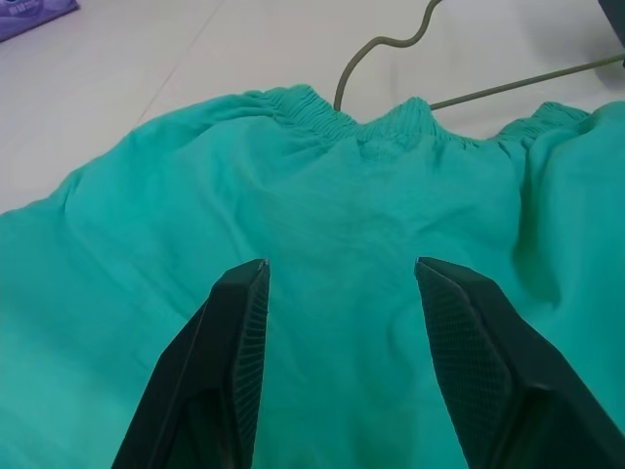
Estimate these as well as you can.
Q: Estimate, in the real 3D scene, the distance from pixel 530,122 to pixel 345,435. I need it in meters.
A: ~0.197 m
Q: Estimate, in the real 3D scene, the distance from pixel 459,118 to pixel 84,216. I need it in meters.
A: ~0.231 m
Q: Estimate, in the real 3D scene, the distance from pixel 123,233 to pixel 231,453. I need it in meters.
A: ~0.167 m
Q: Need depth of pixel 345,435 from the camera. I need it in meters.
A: ~0.126 m
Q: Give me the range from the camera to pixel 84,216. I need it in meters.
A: ~0.212 m
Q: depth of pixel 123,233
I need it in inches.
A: ~7.9 in
